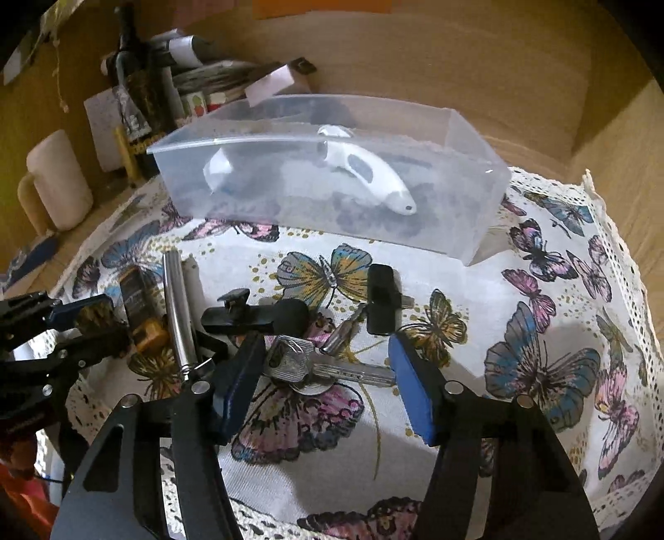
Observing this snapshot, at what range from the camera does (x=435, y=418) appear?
0.062 meters

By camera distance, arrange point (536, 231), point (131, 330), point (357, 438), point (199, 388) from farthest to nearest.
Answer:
point (536, 231), point (131, 330), point (357, 438), point (199, 388)

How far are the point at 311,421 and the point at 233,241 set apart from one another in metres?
0.135

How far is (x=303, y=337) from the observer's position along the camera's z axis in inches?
5.18

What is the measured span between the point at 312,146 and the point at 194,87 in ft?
0.860

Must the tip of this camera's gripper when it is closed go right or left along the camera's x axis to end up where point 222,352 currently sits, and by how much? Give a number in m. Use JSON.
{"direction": "left", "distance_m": 0.055}

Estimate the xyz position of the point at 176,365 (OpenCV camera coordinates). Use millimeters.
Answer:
(-82, 49, 117)

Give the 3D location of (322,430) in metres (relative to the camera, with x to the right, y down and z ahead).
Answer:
(-0.001, 0.069, 0.100)

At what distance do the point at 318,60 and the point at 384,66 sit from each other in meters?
0.097

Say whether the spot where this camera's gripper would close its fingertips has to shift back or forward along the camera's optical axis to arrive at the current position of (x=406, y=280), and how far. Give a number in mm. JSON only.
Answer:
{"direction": "forward", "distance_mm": 25}

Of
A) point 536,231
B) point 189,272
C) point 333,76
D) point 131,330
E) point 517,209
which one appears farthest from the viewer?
point 333,76

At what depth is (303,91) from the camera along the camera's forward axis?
11.34 inches

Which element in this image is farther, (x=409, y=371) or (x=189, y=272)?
(x=189, y=272)

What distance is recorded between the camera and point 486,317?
0.134 m

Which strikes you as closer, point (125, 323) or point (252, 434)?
point (252, 434)

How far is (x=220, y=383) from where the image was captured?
7.5cm

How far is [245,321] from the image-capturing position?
0.417 ft

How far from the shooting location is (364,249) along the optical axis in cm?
17.0

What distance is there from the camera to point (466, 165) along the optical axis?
0.372 ft

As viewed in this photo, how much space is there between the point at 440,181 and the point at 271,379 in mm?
138

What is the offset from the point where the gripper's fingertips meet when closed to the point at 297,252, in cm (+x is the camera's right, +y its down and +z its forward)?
(-2.0, -5.2, 4.1)

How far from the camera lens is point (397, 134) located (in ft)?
0.839

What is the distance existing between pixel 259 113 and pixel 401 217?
23.3 cm

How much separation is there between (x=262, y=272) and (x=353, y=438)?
4.35 inches

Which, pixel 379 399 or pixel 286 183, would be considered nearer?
pixel 379 399

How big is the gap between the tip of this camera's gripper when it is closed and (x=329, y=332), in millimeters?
8

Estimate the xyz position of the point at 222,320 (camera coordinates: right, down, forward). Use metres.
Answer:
(-0.056, 0.024, 0.129)
